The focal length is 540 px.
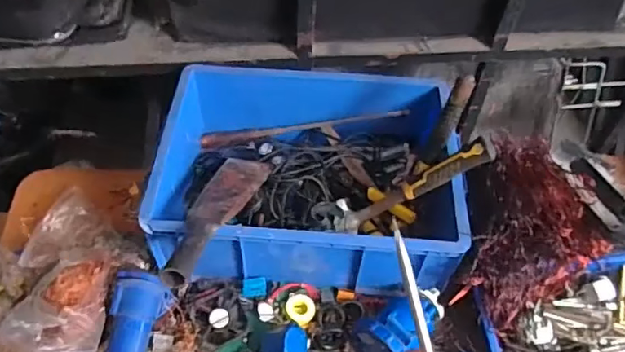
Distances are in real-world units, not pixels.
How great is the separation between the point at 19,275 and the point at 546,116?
52.31 inches

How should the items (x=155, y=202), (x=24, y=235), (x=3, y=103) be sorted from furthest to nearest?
(x=3, y=103) → (x=24, y=235) → (x=155, y=202)

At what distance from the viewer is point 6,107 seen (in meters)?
1.701

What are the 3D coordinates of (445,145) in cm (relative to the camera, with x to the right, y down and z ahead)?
(21.8, -5.0, 88.6)

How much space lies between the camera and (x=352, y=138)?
104.6 cm

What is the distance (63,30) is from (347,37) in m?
0.503

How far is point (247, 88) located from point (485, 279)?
0.540 m

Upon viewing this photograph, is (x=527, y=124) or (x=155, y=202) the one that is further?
(x=527, y=124)

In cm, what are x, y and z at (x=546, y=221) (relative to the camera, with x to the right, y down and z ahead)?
(34.4, 6.7, 79.7)

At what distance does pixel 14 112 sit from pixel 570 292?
166.2 centimetres

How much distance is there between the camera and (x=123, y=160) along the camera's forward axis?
1.557 metres

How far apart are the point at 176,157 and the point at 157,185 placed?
0.111 m

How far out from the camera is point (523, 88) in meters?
1.510

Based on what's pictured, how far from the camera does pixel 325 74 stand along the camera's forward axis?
1.010 metres

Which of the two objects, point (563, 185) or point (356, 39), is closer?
point (563, 185)

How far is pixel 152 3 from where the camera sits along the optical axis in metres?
1.041

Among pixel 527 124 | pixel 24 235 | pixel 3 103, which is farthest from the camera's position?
pixel 3 103

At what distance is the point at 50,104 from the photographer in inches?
68.95

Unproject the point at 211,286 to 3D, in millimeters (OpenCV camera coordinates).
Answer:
(-166, 182, 882)

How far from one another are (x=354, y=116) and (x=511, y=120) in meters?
0.722

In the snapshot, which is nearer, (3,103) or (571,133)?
(571,133)

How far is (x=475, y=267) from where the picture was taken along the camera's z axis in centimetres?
79.3

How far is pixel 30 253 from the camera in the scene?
2.994 feet
